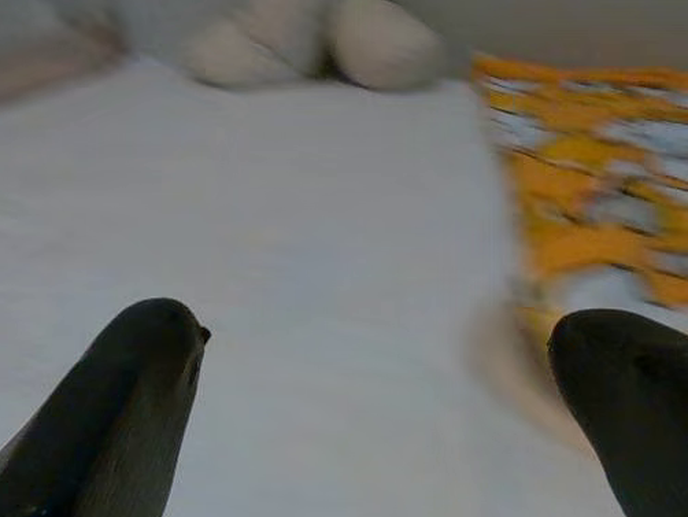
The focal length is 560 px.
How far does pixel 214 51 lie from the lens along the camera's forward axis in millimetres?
1002

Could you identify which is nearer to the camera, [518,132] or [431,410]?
[431,410]

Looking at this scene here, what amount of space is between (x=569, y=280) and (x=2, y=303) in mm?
411

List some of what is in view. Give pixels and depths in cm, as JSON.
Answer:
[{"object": "cream soft toy", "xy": [309, 33], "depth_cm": 100.2}, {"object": "orange patterned blanket", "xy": [639, 203], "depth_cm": 52.4}, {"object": "white mattress", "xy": [241, 246], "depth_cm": 49.3}]

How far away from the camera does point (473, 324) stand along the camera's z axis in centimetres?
38.9

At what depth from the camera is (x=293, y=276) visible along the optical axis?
0.449 m

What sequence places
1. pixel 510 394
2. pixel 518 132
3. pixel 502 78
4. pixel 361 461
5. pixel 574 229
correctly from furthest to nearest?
pixel 502 78
pixel 518 132
pixel 574 229
pixel 510 394
pixel 361 461

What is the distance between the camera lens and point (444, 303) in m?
0.413

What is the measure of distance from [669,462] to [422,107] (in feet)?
2.835

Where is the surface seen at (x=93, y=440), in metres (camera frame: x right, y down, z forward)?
(-0.028, 0.020, 0.060)

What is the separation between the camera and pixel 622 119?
2.714ft

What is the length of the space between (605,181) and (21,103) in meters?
0.888

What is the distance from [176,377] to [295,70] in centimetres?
101.0

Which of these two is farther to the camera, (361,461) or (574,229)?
(574,229)

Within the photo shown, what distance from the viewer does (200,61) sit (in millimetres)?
1015

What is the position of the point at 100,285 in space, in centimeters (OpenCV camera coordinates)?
(-19.0, 2.2, 43.1)

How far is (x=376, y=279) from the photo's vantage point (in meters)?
0.446

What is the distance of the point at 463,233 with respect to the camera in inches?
20.42
